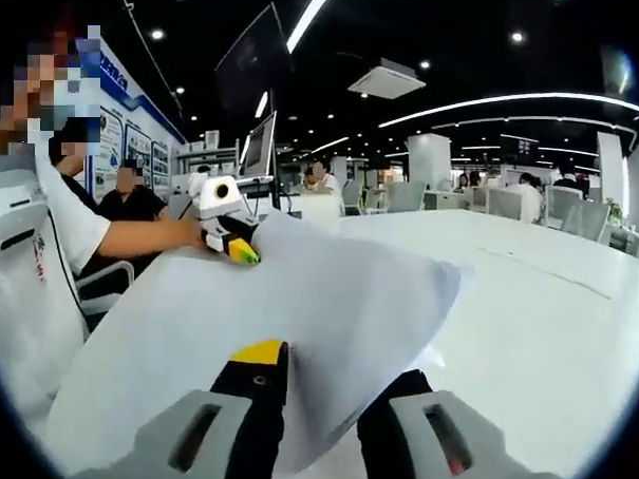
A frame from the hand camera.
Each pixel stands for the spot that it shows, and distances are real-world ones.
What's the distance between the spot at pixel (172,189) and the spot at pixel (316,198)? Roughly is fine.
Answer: 3.5 meters
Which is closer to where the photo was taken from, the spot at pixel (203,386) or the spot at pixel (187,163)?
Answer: the spot at pixel (203,386)
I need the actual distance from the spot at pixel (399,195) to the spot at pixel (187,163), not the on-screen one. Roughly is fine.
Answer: 4.9 meters
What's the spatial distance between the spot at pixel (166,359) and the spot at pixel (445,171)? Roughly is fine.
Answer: 7.6 meters
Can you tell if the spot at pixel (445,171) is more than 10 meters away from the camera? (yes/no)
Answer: no
